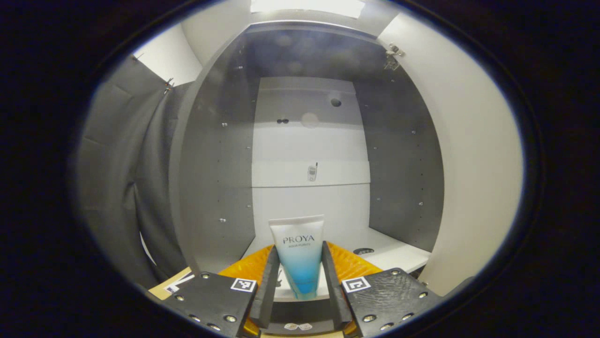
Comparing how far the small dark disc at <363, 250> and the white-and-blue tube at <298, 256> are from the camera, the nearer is the white-and-blue tube.
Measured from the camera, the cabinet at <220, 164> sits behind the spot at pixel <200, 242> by 3.4 in.
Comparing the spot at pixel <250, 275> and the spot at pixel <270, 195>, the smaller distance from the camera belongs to the spot at pixel <250, 275>.
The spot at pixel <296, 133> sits 17.6 in from the camera.
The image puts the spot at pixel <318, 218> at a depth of 5.0 in.
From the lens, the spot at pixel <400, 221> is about 10.6 in away.
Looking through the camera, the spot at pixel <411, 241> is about 8.4 in away.
